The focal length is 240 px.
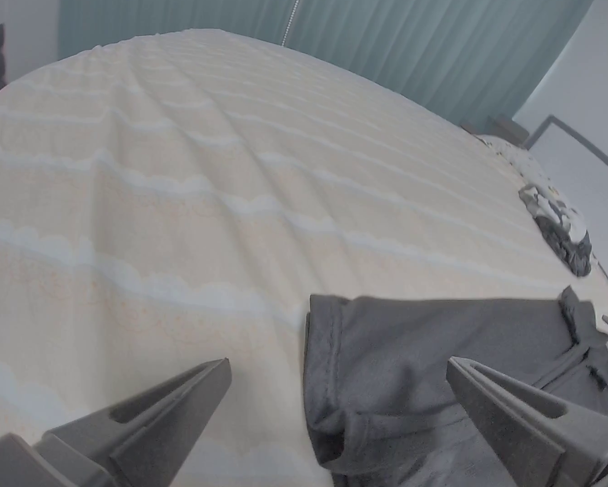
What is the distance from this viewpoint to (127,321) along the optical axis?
0.10 m

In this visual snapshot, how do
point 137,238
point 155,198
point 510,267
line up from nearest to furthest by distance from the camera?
point 137,238 → point 155,198 → point 510,267

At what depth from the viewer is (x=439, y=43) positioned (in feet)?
3.23

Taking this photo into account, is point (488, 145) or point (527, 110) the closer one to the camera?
point (488, 145)

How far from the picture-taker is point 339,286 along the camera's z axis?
150 mm

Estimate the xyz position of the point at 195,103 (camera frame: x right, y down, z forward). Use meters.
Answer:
(-0.134, -0.165, 0.250)

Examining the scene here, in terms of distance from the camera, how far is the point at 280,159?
226 millimetres

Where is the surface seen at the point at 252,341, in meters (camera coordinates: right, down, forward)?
(-0.027, 0.049, 0.114)

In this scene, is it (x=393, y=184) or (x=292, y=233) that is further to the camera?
(x=393, y=184)

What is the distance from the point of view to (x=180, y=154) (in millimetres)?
181

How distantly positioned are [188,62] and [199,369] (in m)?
0.51

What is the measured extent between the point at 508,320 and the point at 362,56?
4.851 feet

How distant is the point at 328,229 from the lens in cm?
18.1

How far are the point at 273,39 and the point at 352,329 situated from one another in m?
1.49

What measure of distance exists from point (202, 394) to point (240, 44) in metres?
0.93

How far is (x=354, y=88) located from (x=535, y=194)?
0.68 metres

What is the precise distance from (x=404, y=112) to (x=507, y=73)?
135.2cm

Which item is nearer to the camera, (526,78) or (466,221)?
(466,221)

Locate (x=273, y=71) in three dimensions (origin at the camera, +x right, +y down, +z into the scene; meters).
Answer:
(-0.079, -0.392, 0.472)

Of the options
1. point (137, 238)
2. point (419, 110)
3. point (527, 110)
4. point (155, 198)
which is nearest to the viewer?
point (137, 238)

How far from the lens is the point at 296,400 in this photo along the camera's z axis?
0.329 ft

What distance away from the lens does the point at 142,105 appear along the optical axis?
21.3cm

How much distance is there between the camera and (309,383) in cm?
10.6
